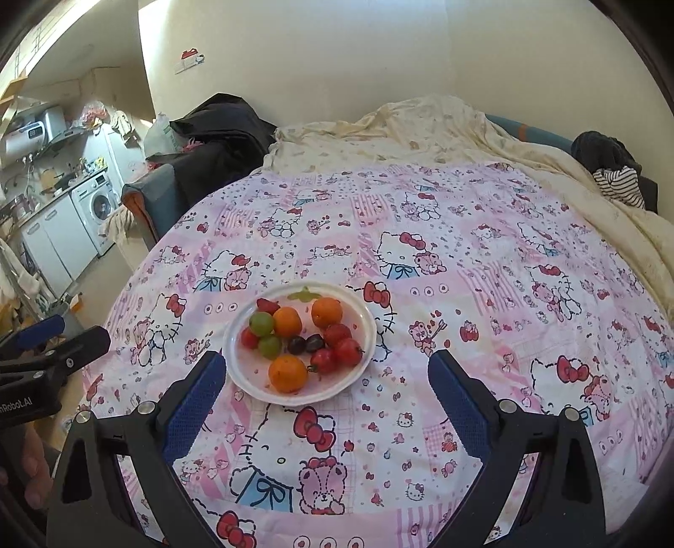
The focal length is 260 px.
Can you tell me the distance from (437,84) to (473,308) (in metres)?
1.700

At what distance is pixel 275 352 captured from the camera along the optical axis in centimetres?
31.8

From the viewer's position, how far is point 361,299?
1.230 feet

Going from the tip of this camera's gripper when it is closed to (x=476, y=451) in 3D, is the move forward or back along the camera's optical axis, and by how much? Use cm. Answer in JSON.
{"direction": "back", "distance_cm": 7.0}

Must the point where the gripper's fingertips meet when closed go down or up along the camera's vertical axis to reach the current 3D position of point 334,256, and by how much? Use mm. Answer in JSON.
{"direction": "up", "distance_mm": 78}

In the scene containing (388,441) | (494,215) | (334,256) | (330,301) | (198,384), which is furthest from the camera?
(494,215)

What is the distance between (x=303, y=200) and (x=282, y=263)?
0.883 ft

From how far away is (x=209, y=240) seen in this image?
0.531 meters

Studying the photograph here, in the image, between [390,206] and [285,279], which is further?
[390,206]

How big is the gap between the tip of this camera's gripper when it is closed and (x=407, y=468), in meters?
0.166

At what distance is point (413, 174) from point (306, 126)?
3.148 feet

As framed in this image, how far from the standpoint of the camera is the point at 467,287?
340 millimetres

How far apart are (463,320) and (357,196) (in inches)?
17.19

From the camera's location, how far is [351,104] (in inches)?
53.54

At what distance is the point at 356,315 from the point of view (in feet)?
1.150

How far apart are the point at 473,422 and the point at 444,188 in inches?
28.13

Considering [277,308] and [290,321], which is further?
[277,308]

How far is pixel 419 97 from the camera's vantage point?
129.8 cm

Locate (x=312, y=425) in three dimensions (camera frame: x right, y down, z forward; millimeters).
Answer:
(-14, 155, 245)

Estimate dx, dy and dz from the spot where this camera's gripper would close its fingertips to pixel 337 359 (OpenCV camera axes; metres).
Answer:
(0.012, 0.057, 0.168)

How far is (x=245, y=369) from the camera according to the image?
0.305m

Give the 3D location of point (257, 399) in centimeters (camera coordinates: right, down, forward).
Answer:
(-8.0, 13.9, 27.2)

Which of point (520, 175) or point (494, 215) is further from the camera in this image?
point (520, 175)

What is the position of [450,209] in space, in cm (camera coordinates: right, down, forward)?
(28.7, -16.3, 53.7)

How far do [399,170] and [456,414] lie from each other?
879mm

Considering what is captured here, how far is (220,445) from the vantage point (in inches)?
8.86

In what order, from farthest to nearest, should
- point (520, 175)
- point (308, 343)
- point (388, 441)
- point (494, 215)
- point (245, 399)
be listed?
1. point (520, 175)
2. point (494, 215)
3. point (308, 343)
4. point (245, 399)
5. point (388, 441)
